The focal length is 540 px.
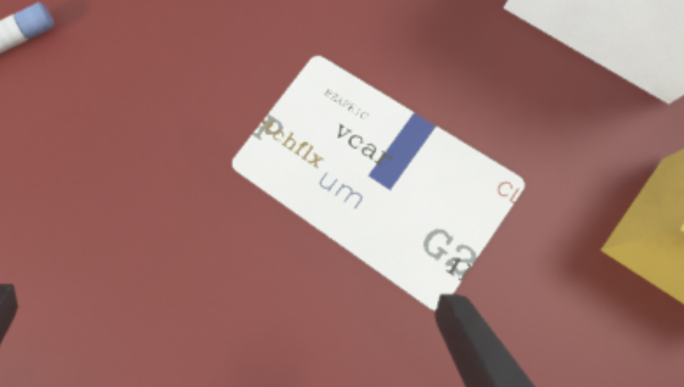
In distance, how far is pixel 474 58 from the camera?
208mm

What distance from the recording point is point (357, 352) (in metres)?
0.180

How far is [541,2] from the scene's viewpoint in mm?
200

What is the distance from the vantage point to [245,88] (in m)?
0.199

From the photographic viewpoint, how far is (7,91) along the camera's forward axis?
0.627ft

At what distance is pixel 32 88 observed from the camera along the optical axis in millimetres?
192

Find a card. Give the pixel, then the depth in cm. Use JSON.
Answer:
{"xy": [378, 179], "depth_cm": 19.3}

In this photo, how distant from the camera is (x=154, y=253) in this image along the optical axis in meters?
0.181

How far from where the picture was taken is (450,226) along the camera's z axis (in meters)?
0.191
